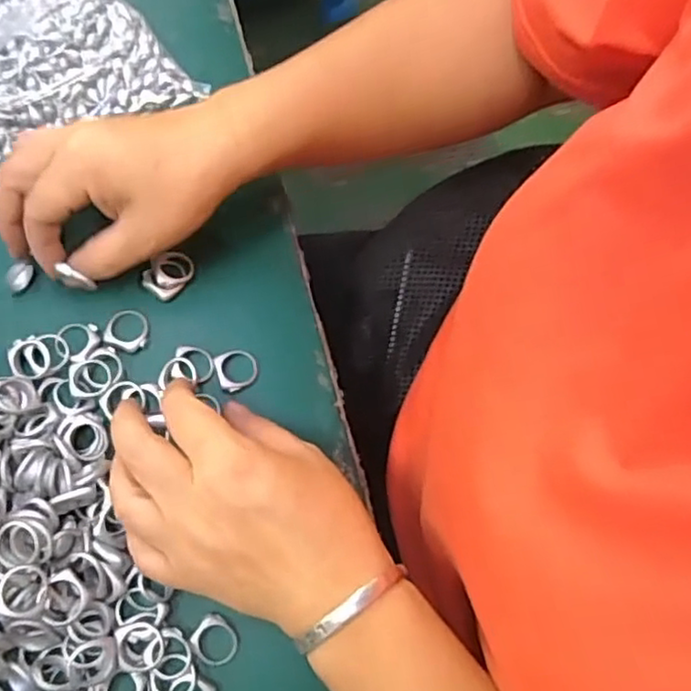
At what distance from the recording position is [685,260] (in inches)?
7.87

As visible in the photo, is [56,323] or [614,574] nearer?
[614,574]

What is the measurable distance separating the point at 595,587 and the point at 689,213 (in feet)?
0.358

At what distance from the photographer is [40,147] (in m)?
0.305

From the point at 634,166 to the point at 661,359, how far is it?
57mm

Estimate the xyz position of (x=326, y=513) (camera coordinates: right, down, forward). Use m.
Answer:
(-0.010, 0.069, 0.265)

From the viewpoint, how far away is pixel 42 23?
370 millimetres

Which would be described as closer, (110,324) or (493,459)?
(493,459)

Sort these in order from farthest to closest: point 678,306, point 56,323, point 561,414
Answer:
point 56,323
point 561,414
point 678,306

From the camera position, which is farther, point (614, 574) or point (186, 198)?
point (186, 198)

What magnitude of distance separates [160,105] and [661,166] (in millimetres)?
280

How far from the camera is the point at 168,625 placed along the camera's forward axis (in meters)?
0.293

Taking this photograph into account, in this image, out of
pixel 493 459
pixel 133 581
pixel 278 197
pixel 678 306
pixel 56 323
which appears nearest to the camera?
pixel 678 306

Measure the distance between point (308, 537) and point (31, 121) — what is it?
287 millimetres

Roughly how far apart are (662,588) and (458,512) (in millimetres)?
95

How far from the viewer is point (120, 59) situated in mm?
372

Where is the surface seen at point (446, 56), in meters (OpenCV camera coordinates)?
(0.043, -0.134, 0.323)

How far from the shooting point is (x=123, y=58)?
1.224 ft

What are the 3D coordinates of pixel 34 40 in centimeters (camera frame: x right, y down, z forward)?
(-18.4, -17.9, 36.4)

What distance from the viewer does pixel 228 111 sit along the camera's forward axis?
314 millimetres

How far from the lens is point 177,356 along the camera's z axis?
0.335m

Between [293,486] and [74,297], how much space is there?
0.560 feet

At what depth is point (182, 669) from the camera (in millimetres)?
287
